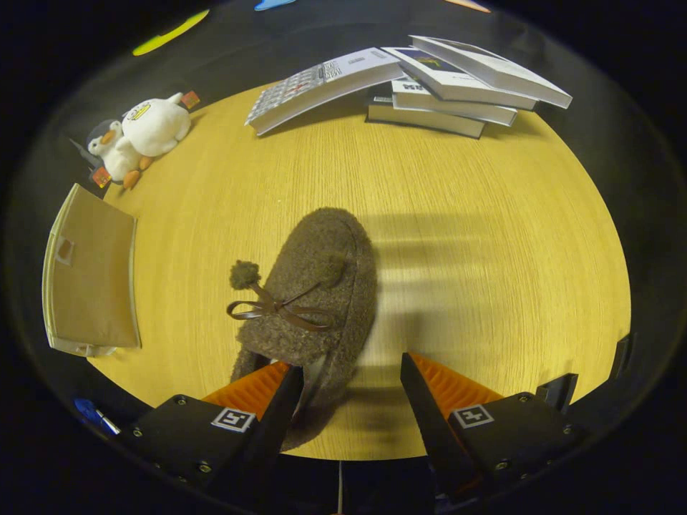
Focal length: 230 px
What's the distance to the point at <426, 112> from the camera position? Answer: 23.6 cm
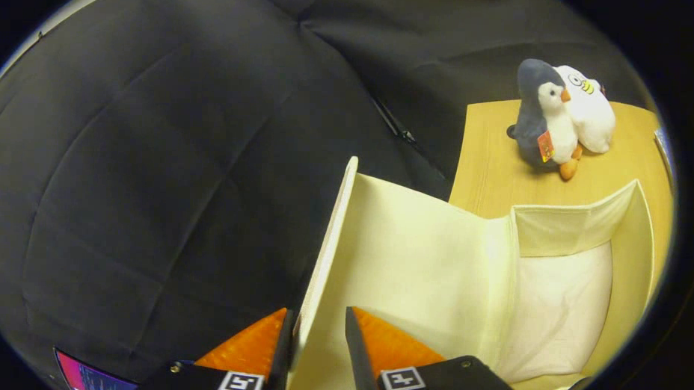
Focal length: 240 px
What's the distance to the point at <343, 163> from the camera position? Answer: 74.9 cm
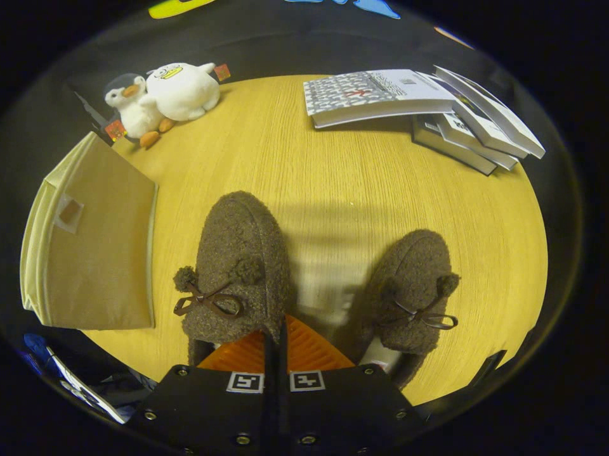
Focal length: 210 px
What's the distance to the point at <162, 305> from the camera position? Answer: 23.2 cm
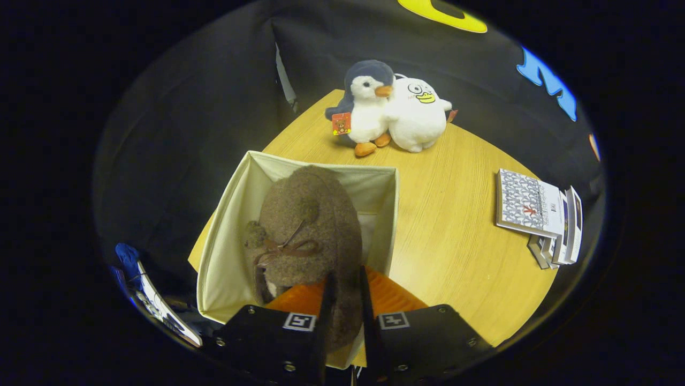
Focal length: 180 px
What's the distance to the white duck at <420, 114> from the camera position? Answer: 29.3 cm
